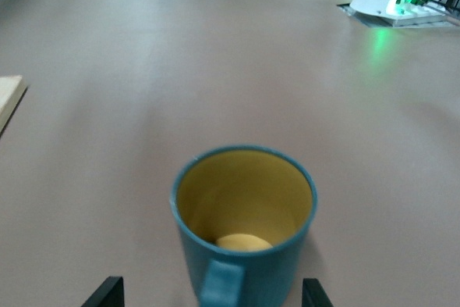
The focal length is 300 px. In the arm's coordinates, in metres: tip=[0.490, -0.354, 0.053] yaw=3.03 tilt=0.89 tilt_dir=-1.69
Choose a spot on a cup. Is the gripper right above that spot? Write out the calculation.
Cup: at (245, 228)
Where the gripper would land: (214, 283)
Error right in the image ≈ 0.021 m
Error up in the image ≈ 0.072 m
Image right, in the arm's axes = (cos(yaw), sin(yaw)) = (cos(3.03), sin(3.03)) = (-0.994, 0.111)
Image up, in the arm's axes = (-sin(yaw), cos(yaw)) = (-0.111, -0.994)
Move = error right · image right + error up · image up = 0.021 · (-0.994, 0.111) + 0.072 · (-0.111, -0.994) = (-0.029, -0.069) m
New position = tip + move = (0.490, -0.354) + (-0.029, -0.069) = (0.461, -0.423) m
Length of the move = √((-0.029)² + (-0.069)²) = 0.075 m
Lined up (within 0.02 m)? 0.075 ≥ 0.02, so no
